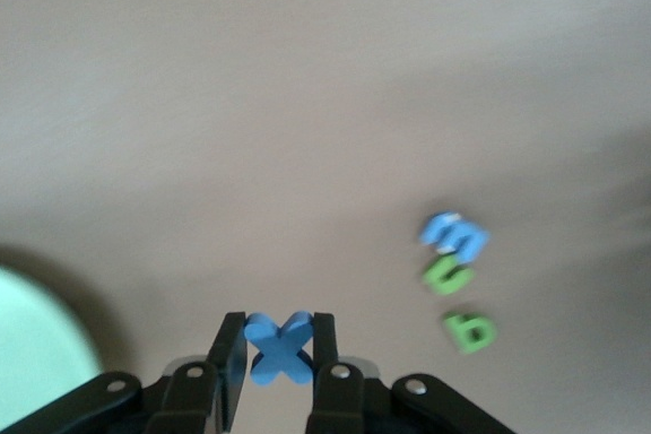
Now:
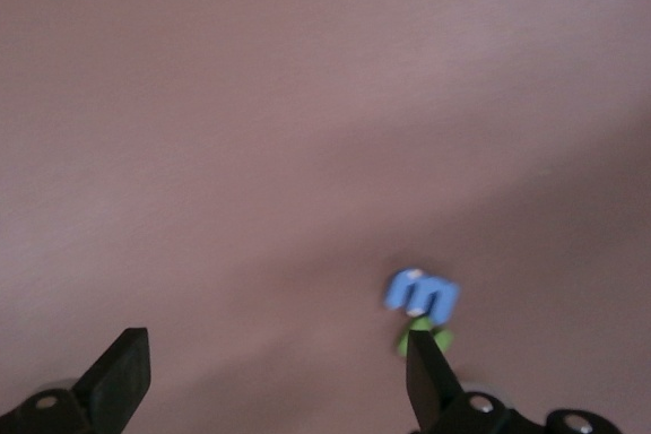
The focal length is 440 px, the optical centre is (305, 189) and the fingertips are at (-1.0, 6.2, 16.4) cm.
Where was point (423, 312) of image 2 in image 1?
[451, 251]
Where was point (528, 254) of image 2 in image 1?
[557, 219]
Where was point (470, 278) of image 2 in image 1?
[501, 230]
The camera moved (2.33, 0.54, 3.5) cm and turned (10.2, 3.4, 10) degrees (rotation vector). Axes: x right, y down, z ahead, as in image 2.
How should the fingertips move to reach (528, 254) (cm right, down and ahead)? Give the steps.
Same point in image 1: (557, 219)
Lens distortion: small
Corrected for the turn = (557, 219) rotated by (-10.2, -3.4, -10) degrees = (536, 255)
Shift in x = 536 - 528 = 8 px, too small to triangulate
Depth by eye ≈ 26.0 cm
Right of the camera = (x - centre x) · depth / focal length = (528 - 305) · 26.0 / 440 = 13.2 cm
Down from the camera = (y - centre y) · depth / focal length = (254 - 189) · 26.0 / 440 = 3.8 cm
From the fingertips = (right, down, depth) - fingertips = (13.2, 3.8, 26.0) - (-1.0, 6.2, 16.4) = (14.2, -2.4, 9.6) cm
Between the fingers? no
